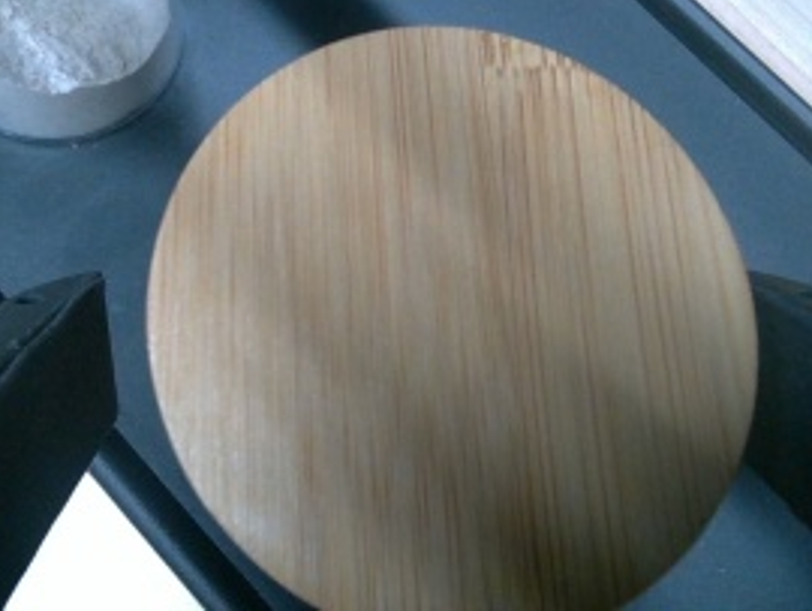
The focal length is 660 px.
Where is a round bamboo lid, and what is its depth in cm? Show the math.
Pixel: (449, 314)
Edge pixels: (148, 317), (753, 317)
Size in the image = 753 − 148 = 605 px
Real size ≈ 6.8 cm
Distance = focal length × real size ÷ size in the image = 660 × 6.8 ÷ 605 = 7.4 cm
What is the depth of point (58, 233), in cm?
15.3
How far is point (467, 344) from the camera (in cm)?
7.0
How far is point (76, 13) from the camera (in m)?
0.122
